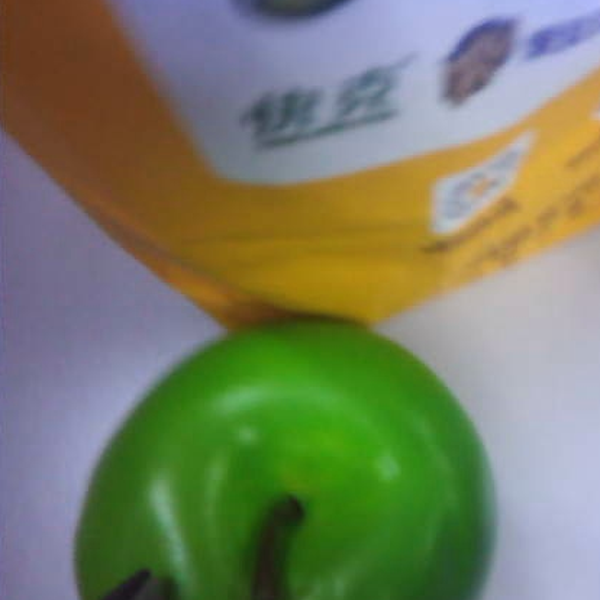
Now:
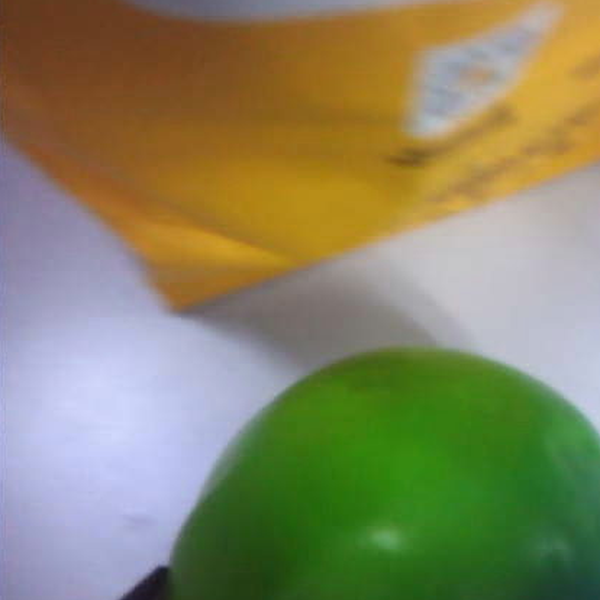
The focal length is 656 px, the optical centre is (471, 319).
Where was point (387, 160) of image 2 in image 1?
[416, 251]
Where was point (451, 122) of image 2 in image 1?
[464, 219]
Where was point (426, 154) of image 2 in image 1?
[448, 243]
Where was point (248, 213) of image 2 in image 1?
[309, 298]
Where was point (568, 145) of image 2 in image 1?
[583, 206]
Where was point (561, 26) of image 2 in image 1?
[544, 141]
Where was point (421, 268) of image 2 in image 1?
[459, 324]
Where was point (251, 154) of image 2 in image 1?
[310, 259]
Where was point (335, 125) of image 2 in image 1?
[372, 234]
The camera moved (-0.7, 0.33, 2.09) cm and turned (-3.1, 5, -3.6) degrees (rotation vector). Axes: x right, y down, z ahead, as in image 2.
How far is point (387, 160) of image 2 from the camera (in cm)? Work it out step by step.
In image 1: (416, 251)
Lens distortion: small
Without the rotation = (416, 251) rotated by (3.1, -5, 3.6) degrees = (363, 209)
Parallax in y = 209 - 160 = 49 px
Pixels from centre = 209 - 319 = -110 px
Depth = (focal length * move down - pixels from centre * move ahead) / parallax = (656 * 0.33 - (-110) * 2.09) / 49 = (216.48 - (-229.9)) / 49 = 446.38 / 49 = 9.1 cm
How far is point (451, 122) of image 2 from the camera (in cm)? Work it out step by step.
In image 1: (464, 219)
Lens distortion: small
Without the rotation = (464, 219) rotated by (3.1, -5, 3.6) degrees = (414, 180)
Parallax in y = 180 - 122 = 58 px
Pixels from centre = 180 - 319 = -139 px
Depth = (focal length * move down - pixels from centre * move ahead) / parallax = (656 * 0.33 - (-139) * 2.09) / 58 = (216.48 - (-290.51)) / 58 = 506.99 / 58 = 8.7 cm
